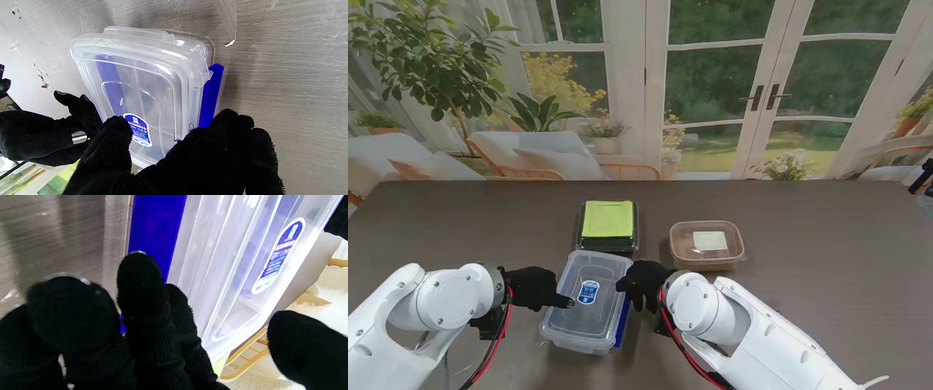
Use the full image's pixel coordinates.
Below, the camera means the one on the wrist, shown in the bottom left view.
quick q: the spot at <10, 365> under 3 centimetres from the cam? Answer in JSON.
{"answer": false}
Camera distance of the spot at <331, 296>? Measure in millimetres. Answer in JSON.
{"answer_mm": 854}
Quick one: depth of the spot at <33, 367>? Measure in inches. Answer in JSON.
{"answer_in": 2.5}
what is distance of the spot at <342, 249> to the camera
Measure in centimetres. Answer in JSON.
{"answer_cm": 89.9}
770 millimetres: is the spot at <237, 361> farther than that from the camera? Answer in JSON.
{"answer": false}
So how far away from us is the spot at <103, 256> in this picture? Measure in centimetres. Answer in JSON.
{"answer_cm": 14.9}
